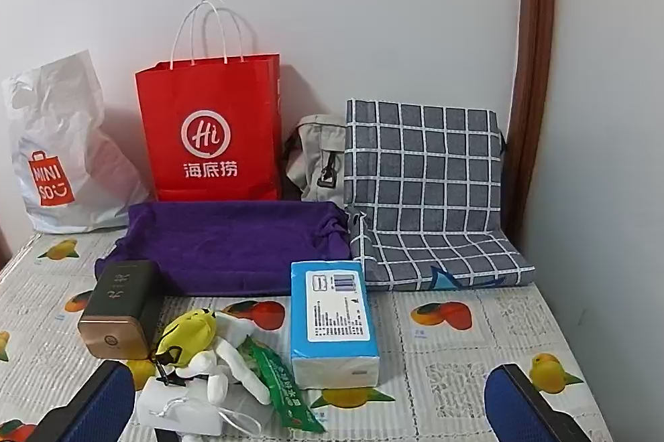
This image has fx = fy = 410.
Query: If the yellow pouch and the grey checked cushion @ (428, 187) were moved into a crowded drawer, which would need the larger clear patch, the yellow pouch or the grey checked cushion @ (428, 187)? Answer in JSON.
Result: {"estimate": "the grey checked cushion"}
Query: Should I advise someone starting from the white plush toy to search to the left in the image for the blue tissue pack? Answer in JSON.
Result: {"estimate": "no"}
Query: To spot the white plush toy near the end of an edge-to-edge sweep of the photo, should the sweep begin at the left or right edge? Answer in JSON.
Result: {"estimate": "right"}
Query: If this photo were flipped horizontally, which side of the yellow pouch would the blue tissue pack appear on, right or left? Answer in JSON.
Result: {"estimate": "left"}
